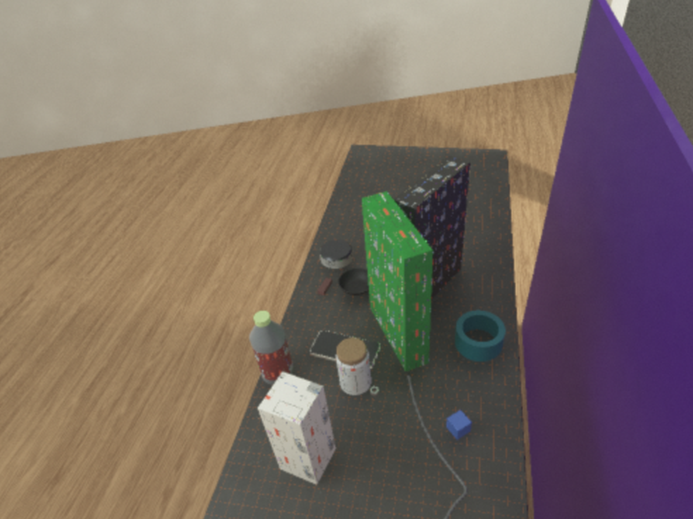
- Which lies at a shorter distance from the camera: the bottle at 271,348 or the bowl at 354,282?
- The bottle.
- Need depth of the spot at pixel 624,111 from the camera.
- 101.3 cm.
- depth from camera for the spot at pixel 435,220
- 104.7 cm.
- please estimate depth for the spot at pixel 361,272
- 126.3 cm.
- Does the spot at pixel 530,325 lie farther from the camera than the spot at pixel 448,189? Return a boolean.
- True
